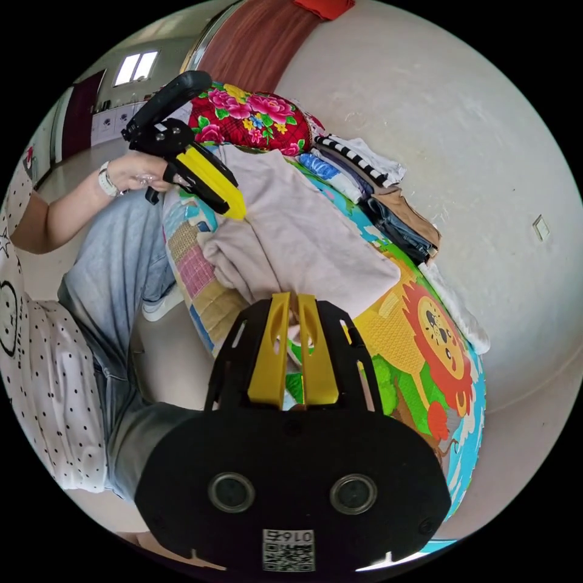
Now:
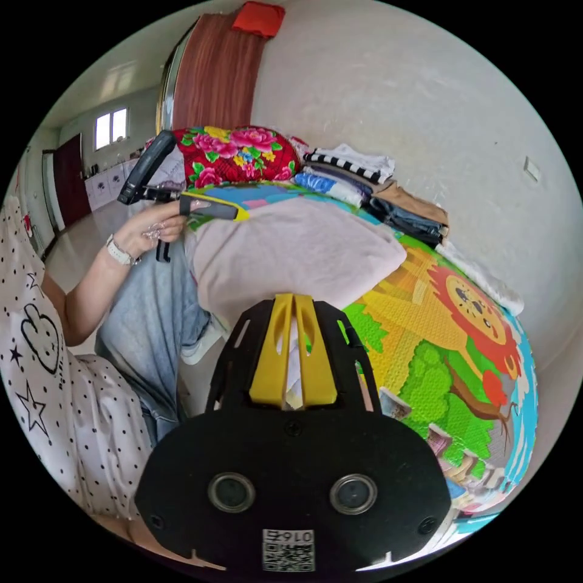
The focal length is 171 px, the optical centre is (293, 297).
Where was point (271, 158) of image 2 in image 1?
[282, 131]
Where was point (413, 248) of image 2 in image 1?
[396, 258]
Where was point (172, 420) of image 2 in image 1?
[122, 379]
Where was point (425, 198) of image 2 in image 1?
[424, 215]
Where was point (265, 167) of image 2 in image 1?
[273, 138]
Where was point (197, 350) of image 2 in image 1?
[159, 307]
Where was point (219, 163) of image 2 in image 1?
[226, 121]
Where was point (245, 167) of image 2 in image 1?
[251, 132]
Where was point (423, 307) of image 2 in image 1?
[388, 321]
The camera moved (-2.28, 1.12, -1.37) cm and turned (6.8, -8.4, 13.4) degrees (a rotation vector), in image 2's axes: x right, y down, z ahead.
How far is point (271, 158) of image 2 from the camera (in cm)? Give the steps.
Match in image 1: (282, 131)
Lens distortion: too large to triangulate
Estimated depth: about 83.2 cm
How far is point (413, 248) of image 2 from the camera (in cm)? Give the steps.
Match in image 1: (396, 258)
Lens distortion: too large to triangulate
Estimated depth: about 52.7 cm
